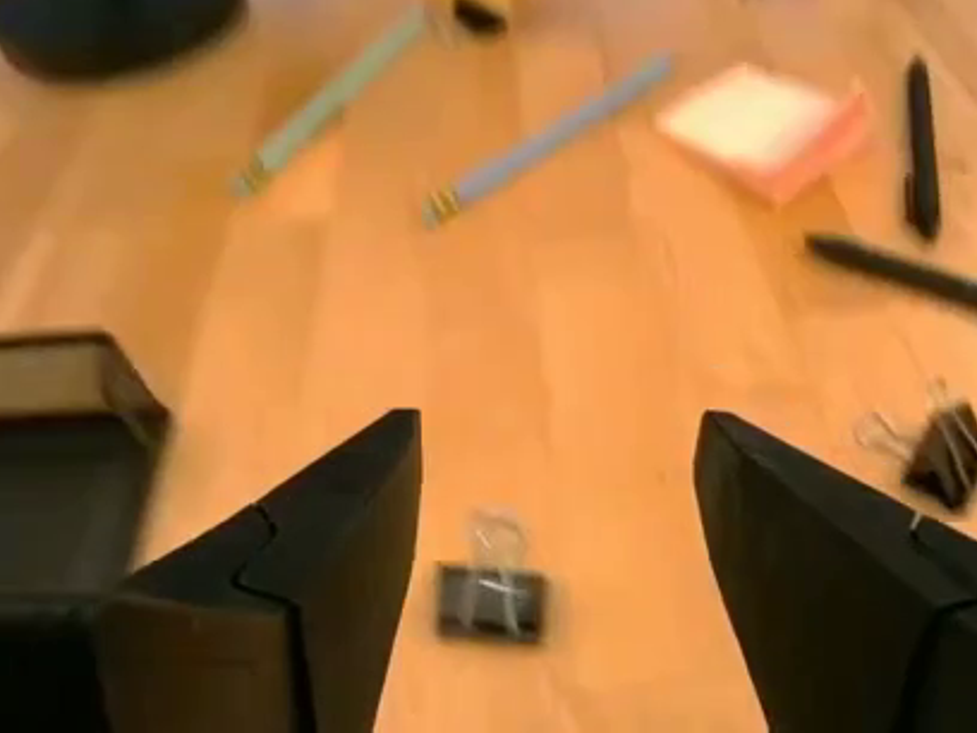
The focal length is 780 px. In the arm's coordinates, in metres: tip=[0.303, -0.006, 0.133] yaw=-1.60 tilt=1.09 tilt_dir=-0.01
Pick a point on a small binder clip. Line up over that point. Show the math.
Small binder clip: at (492, 600)
Where the gripper would land: (541, 731)
Error right in the picture ≈ -0.014 m
Error up in the picture ≈ 0.038 m
Picture right, in the arm's axes = (cos(yaw), sin(yaw)) = (cos(-1.60), sin(-1.60)) = (-0.029, -1.000)
Picture up, in the arm's axes = (-sin(yaw), cos(yaw)) = (1.000, -0.029)
Move = error right * picture right + error up * picture up = -0.014 * (-0.029, -1.000) + 0.038 * (1.000, -0.029) = (0.038, 0.013) m
New position = tip + move = (0.303, -0.006) + (0.038, 0.013) = (0.341, 0.007) m
Distance to move = sqrt(0.038^2 + 0.013^2) = 0.040 m
Lined up before moving (within 0.02 m)? 0.040 >= 0.02, so no
